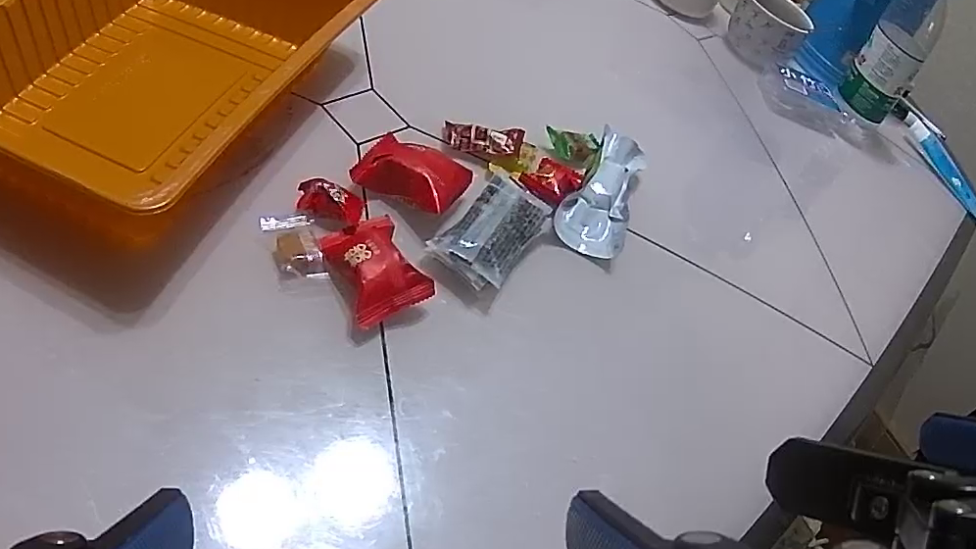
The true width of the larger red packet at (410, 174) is 4 centimetres.
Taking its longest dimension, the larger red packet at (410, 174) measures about 7 centimetres.
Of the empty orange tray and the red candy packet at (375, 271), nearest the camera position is the red candy packet.
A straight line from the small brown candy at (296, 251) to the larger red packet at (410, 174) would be 9 centimetres long.
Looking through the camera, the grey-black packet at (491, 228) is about 42 centimetres away.
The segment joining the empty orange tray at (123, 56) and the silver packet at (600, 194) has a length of 35 centimetres.
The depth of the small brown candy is 40 centimetres.
